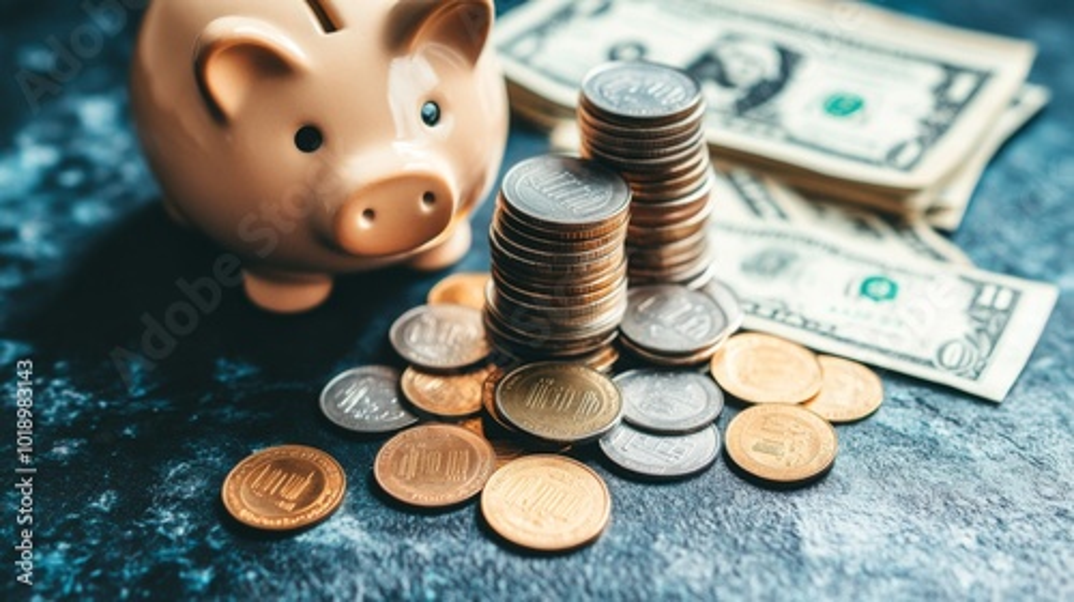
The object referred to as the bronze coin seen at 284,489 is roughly 0.9 inches long.
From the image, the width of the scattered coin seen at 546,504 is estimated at 0.9 inches.
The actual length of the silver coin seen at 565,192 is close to 0.9 inches.
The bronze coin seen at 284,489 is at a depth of 13.2 inches.
